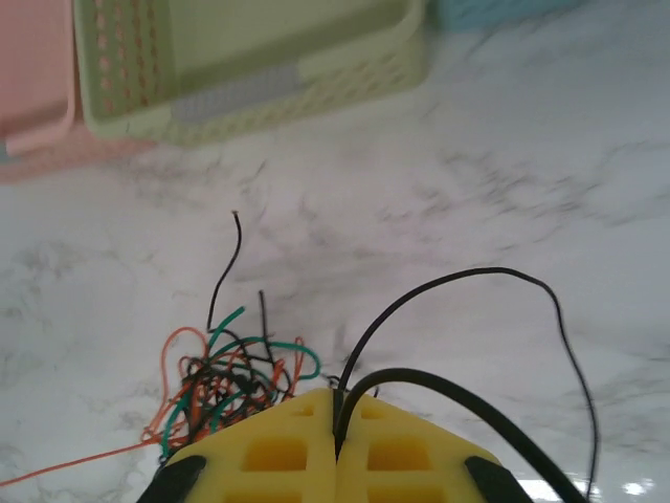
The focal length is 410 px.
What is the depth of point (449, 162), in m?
0.261
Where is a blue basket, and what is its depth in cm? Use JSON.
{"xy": [456, 20], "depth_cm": 24.0}
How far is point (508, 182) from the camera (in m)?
0.249
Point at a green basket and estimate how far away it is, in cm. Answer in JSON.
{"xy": [182, 72], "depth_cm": 32.7}
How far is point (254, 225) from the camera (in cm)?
30.6
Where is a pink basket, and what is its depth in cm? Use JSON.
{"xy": [45, 133], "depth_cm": 26.5}
